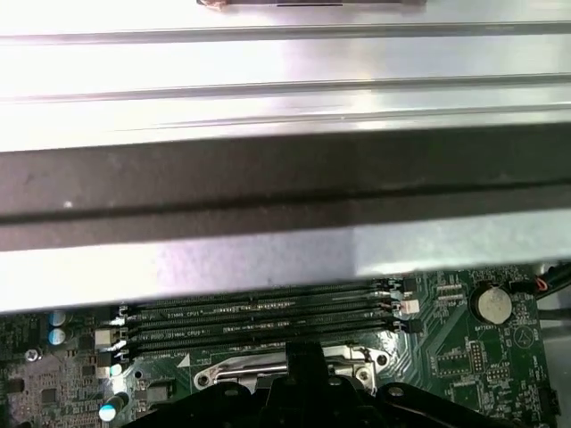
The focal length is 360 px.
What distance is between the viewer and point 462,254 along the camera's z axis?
0.045 meters

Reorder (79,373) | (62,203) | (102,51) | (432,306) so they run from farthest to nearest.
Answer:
(102,51)
(432,306)
(79,373)
(62,203)

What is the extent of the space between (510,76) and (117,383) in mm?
308

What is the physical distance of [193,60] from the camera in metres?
0.224

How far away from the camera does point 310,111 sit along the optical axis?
0.230 m

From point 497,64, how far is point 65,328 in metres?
0.308

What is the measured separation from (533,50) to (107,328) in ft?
1.043

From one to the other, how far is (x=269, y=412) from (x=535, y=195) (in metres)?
0.076

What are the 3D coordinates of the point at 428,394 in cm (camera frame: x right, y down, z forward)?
(4.3, 5.2, 10.3)

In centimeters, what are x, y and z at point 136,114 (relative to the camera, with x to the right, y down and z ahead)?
(-9.2, -6.4, 21.8)

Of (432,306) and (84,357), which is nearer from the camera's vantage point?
(84,357)

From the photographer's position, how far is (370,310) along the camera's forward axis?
18.9 cm

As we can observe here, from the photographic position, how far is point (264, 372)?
0.588 feet

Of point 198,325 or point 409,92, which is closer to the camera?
point 198,325

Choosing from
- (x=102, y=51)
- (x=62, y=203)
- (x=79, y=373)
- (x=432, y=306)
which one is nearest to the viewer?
(x=62, y=203)

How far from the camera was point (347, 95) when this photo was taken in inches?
9.12

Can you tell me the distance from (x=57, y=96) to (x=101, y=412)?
7.08 inches

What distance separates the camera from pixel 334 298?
0.620ft

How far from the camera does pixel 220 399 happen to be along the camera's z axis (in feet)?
0.326

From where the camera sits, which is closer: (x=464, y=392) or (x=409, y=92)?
(x=464, y=392)

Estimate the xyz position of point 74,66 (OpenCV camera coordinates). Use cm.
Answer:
(-12.9, -9.3, 21.6)

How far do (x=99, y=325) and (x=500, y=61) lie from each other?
0.966ft

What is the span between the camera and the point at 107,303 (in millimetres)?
41
